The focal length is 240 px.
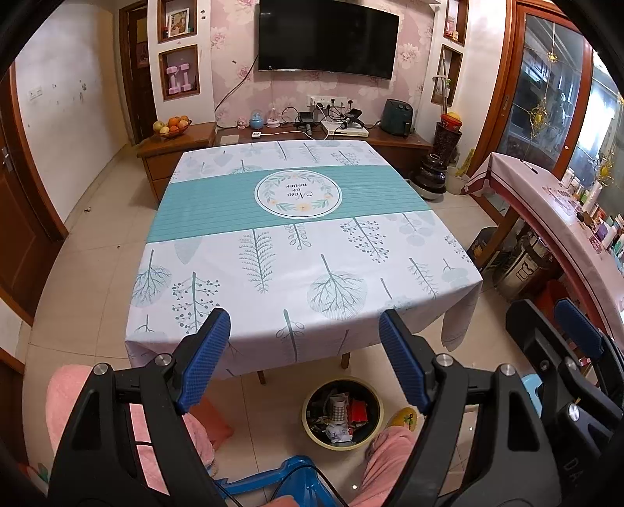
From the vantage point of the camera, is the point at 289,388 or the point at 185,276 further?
the point at 289,388

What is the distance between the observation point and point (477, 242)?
4.324 feet

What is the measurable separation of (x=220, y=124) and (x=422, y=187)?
5.814 ft

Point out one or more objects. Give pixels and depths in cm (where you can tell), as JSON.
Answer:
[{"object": "round yellow-rimmed bin", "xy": [343, 414], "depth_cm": 67.9}, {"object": "table", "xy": [273, 218], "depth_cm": 52.5}, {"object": "blue plastic stool", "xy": [285, 488]}]

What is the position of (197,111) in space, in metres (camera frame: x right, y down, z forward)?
(-0.842, -1.035, 1.518)

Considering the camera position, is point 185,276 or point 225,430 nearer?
point 185,276

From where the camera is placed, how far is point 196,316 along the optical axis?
1.149ft

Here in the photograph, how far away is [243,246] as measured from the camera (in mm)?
463

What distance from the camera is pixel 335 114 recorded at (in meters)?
1.820

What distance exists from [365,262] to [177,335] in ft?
1.175

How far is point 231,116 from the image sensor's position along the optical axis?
1.716 m

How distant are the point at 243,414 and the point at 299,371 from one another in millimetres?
309

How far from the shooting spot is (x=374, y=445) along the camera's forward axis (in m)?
0.623

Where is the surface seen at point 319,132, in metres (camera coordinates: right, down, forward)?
(0.103, -0.876, 1.715)

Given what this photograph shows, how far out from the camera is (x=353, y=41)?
136.5 centimetres

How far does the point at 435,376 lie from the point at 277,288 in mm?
341

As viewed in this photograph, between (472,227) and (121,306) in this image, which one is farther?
(472,227)

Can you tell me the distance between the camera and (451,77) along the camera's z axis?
1645mm
